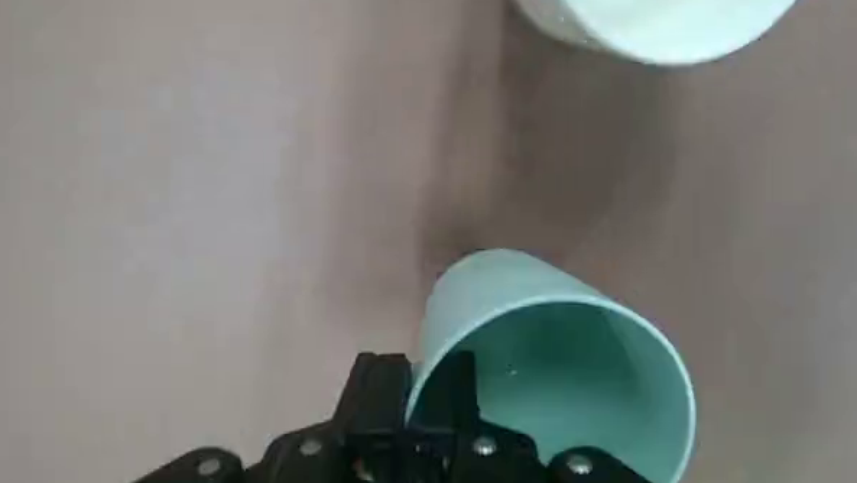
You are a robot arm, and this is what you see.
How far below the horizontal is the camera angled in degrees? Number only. 73
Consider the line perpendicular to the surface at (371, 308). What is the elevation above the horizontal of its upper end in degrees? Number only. 90
